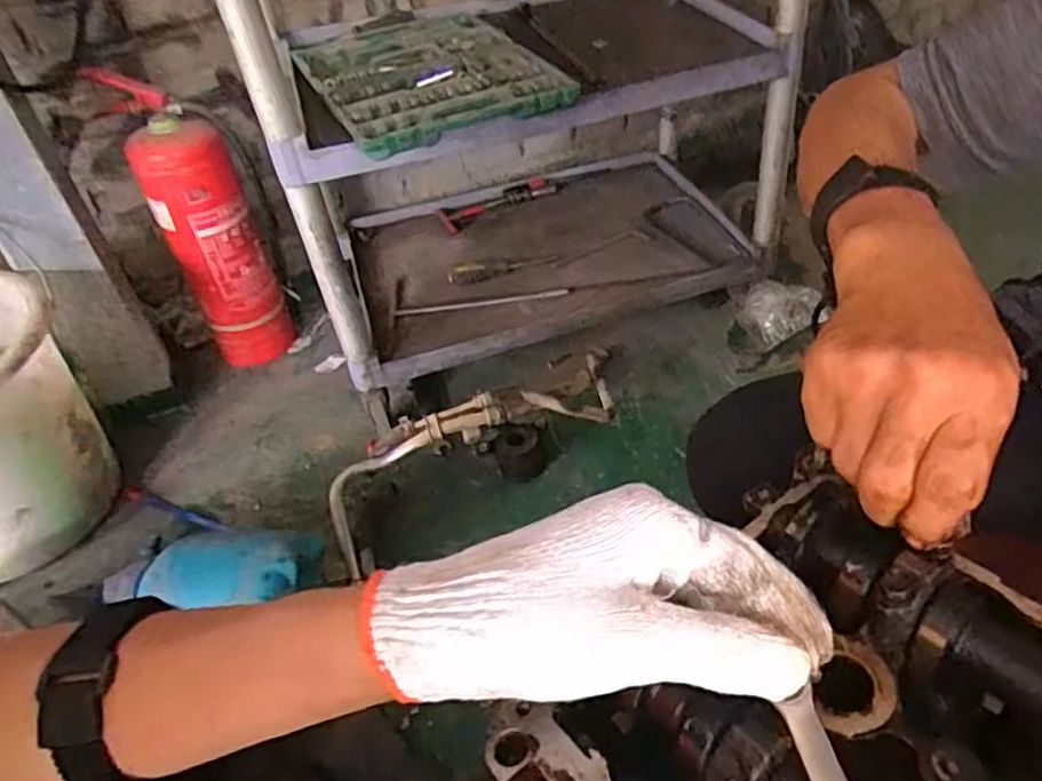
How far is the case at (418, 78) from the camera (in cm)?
94.4
